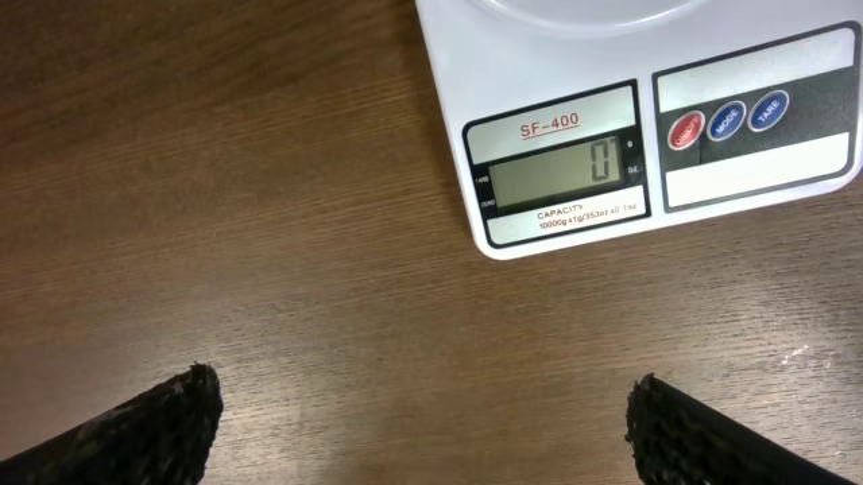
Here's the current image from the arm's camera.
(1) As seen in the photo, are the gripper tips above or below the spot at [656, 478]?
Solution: Above.
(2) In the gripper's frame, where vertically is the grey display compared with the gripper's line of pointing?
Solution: Up by 2.1 cm.
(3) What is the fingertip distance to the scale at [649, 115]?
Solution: 13.9 cm.
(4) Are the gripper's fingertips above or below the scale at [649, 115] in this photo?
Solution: Below.
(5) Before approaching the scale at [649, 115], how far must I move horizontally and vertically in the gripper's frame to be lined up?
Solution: Right by 8.4 cm and up by 4.3 cm.
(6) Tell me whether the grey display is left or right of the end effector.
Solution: Right.
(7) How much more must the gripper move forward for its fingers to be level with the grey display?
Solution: 10.3 cm.
